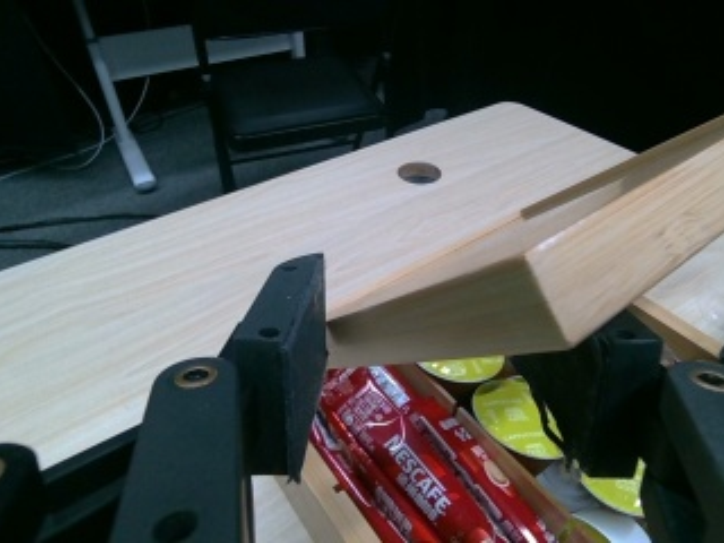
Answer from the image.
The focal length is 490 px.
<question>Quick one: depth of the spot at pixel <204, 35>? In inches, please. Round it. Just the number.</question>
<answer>44</answer>
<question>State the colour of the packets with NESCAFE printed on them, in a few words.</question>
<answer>Mostly red</answer>
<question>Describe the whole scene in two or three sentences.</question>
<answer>A black two-fingered gripper is over a light wooden table, with a tilted wooden piece between its fingers. Below it is a wooden box holding red Nescafe packets and round containers with yellow-green tops. A black chair and some cables are on the dark floor behind the table.</answer>
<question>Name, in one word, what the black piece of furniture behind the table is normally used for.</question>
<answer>Sitting</answer>
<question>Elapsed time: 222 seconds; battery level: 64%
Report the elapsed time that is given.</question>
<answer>222 seconds</answer>
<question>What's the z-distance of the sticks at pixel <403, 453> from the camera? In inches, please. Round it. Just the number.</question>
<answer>9</answer>
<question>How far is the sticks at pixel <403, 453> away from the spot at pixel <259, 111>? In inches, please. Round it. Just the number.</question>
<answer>44</answer>
